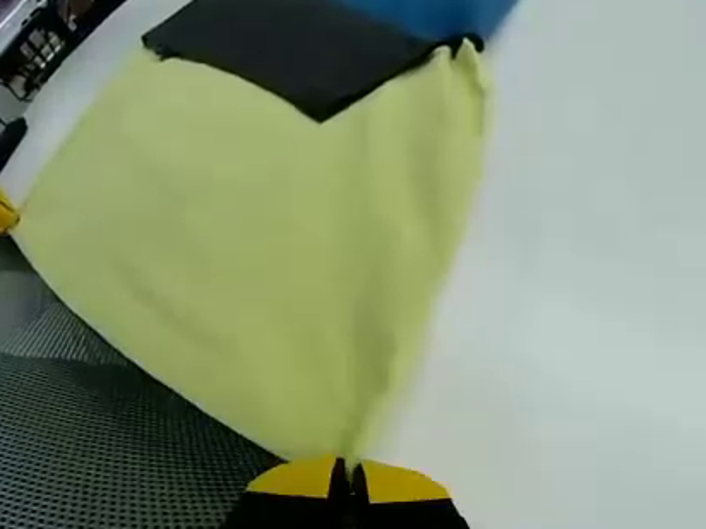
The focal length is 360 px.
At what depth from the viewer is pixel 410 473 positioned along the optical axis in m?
0.090

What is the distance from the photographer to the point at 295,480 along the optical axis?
0.087 meters

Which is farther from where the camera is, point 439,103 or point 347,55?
point 347,55

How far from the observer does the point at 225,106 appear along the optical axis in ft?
0.674

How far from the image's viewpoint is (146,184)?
7.68 inches

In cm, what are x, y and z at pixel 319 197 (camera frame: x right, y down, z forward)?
(-1.5, -3.1, 16.4)

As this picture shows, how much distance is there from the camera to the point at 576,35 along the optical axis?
18.9 centimetres

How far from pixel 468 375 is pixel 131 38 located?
501 millimetres

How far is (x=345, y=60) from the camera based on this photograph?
20.0 cm

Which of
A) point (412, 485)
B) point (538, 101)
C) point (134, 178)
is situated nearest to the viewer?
point (412, 485)

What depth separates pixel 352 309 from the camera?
5.59 inches

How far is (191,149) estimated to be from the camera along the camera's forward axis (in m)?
0.196

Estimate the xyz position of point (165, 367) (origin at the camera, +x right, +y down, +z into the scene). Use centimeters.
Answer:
(-9.0, 4.8, 15.2)

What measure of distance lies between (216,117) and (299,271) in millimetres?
126

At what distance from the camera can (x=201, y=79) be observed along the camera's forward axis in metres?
0.227

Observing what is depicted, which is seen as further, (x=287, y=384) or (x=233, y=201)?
(x=233, y=201)

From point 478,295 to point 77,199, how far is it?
0.274m

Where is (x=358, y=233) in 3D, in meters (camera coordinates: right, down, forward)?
(0.003, -0.013, 0.153)

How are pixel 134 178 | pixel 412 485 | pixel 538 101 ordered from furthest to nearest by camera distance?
pixel 134 178 > pixel 538 101 > pixel 412 485

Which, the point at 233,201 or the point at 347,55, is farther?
the point at 347,55

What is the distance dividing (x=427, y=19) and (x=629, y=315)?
0.219 metres

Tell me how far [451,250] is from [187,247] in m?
0.126

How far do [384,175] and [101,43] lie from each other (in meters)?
0.517
